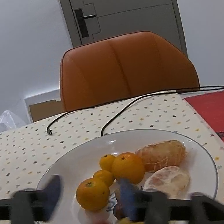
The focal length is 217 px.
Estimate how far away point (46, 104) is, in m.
1.762
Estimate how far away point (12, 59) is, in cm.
166.7
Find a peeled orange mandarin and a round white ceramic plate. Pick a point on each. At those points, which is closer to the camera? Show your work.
Peeled orange mandarin: pixel (163, 155), depth: about 25.3 cm
Round white ceramic plate: pixel (204, 158), depth: about 22.2 cm
Depths: 22.2 < 25.3
Answer: round white ceramic plate
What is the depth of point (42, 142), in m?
0.455
